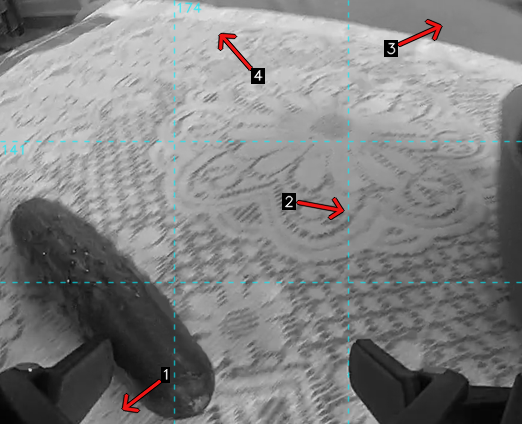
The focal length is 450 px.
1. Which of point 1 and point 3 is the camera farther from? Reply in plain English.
Looking at point 1 and point 3, the one further back is point 3.
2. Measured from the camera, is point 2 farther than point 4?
No.
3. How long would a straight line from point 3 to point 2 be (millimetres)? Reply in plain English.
In the real scene, point 3 and point 2 are separated by 444 mm, point to point.
